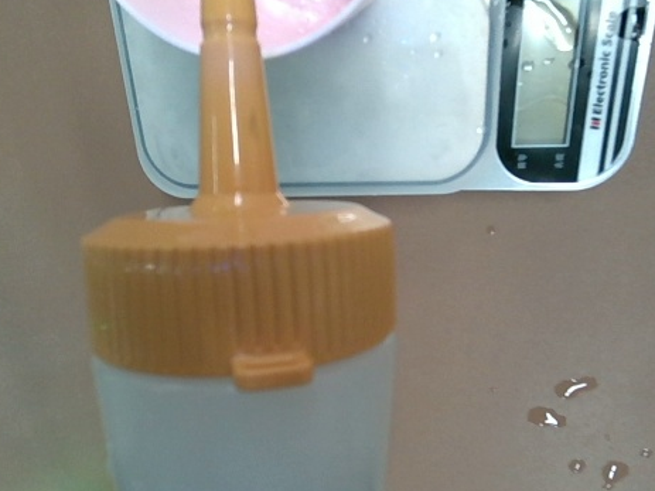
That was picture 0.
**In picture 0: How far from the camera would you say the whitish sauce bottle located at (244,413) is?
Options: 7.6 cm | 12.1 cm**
7.6 cm

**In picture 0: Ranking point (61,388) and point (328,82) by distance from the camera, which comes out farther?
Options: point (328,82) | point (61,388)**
point (61,388)

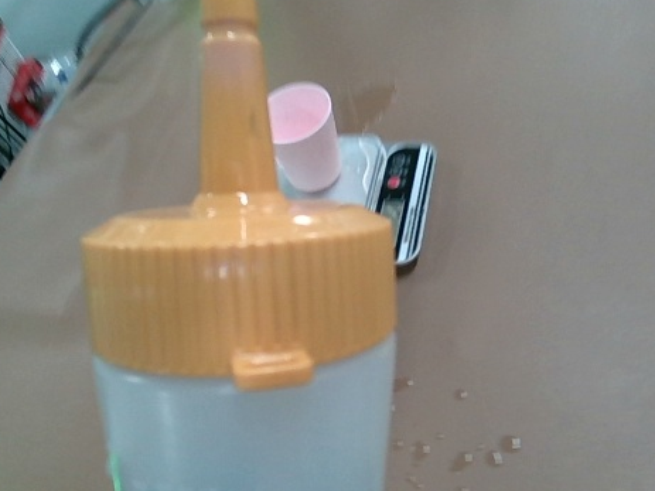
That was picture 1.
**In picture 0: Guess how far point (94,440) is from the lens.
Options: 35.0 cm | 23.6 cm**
35.0 cm

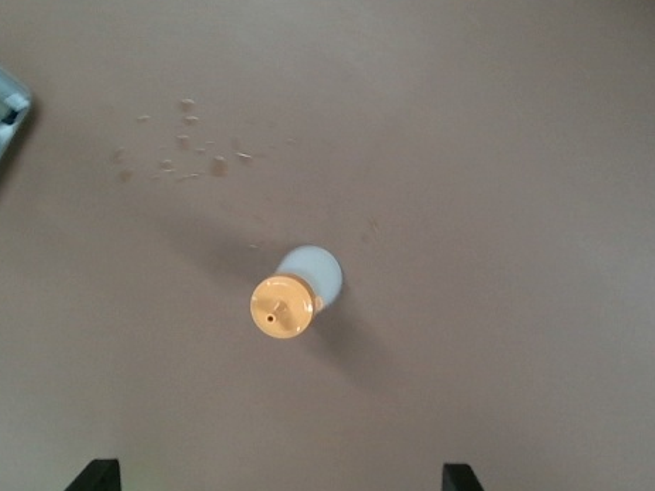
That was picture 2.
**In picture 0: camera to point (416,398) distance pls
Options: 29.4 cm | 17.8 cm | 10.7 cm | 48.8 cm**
29.4 cm

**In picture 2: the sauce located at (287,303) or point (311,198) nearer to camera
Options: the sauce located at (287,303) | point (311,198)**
the sauce located at (287,303)

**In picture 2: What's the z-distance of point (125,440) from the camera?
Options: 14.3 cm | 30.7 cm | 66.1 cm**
66.1 cm

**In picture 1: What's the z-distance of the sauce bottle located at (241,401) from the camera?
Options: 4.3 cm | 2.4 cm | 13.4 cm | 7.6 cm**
7.6 cm

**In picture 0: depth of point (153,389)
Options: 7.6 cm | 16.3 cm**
7.6 cm

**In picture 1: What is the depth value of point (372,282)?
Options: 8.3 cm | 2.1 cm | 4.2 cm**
8.3 cm

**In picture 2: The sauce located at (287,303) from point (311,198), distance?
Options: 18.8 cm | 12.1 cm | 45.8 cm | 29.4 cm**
18.8 cm

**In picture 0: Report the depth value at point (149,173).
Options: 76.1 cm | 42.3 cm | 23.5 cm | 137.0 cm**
23.5 cm

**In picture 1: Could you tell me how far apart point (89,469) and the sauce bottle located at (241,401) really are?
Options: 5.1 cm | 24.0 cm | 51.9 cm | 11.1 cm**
51.9 cm

